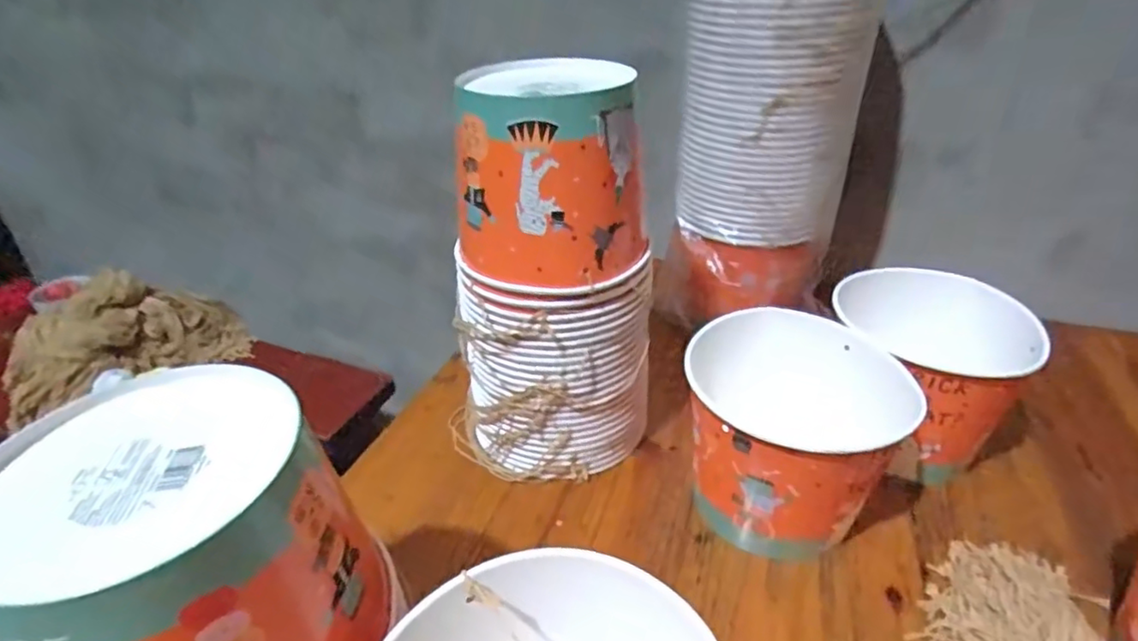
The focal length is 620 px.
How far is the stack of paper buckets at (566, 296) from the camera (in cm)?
51.1
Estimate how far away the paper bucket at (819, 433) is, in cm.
49.2
